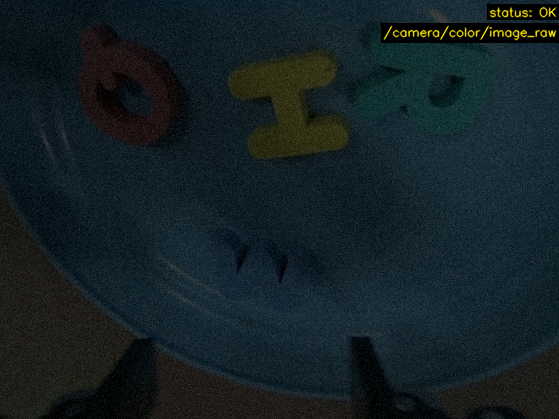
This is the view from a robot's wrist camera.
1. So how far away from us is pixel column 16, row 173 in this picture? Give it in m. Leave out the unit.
0.153
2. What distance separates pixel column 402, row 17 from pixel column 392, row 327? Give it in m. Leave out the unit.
0.113
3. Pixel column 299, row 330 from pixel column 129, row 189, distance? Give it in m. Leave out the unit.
0.086
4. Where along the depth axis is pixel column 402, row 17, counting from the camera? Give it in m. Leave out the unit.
0.118
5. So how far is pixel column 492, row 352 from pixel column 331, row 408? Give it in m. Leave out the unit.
0.100
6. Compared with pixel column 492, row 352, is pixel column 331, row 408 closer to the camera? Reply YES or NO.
NO
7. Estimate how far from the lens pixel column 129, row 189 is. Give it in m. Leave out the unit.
0.168
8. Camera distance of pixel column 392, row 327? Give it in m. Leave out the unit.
0.178
